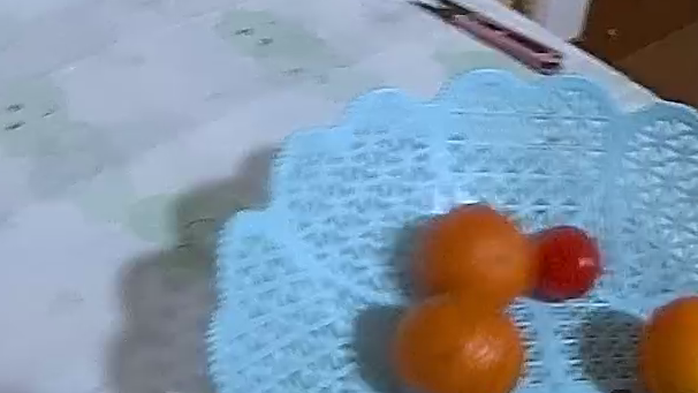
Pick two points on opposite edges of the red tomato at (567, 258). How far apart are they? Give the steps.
Actual size ~ 2.6 cm
Edges: (567, 226), (567, 299)
Size in pixels = 299 - 226 = 73 px
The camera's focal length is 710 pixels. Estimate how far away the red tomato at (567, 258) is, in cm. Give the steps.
Depth = focal length * actual size / size in pixels = 710 * 2.6 / 73 = 25.3 cm
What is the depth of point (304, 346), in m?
0.20
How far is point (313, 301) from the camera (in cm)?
21.7
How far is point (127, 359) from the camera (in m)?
0.22
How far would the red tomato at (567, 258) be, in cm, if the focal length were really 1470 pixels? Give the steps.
Depth = focal length * actual size / size in pixels = 1470 * 2.6 / 73 = 52.4 cm
